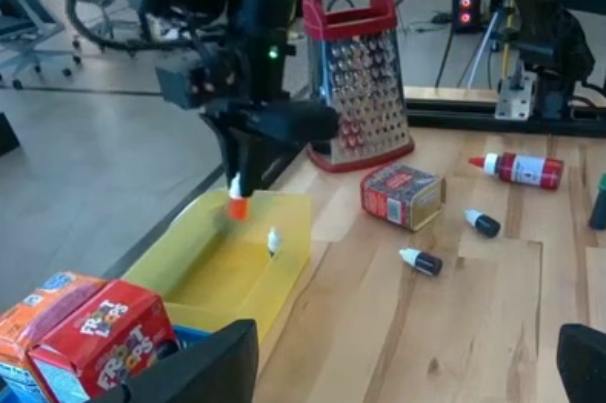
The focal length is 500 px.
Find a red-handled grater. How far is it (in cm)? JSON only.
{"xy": [354, 60], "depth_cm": 56.8}
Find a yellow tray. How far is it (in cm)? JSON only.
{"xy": [208, 266], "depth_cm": 48.8}
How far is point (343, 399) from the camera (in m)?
0.367
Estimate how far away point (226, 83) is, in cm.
38.0
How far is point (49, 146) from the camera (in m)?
2.424
